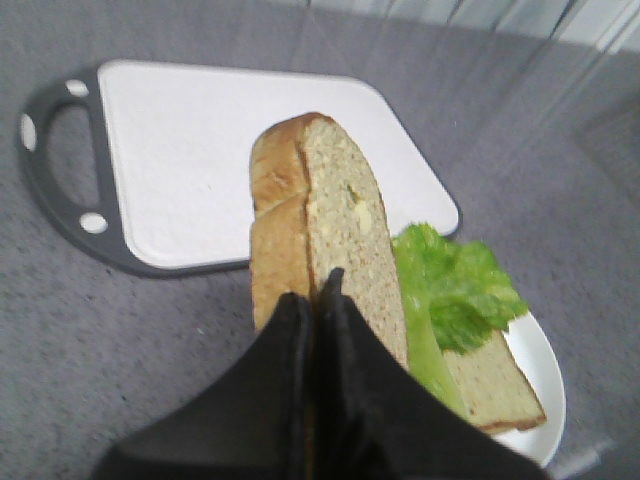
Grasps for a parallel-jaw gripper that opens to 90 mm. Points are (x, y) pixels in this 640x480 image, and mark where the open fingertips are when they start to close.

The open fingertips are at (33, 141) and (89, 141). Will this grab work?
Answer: No

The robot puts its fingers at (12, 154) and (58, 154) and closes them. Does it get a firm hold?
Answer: Yes

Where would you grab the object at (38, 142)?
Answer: [[5, 145], [64, 145]]

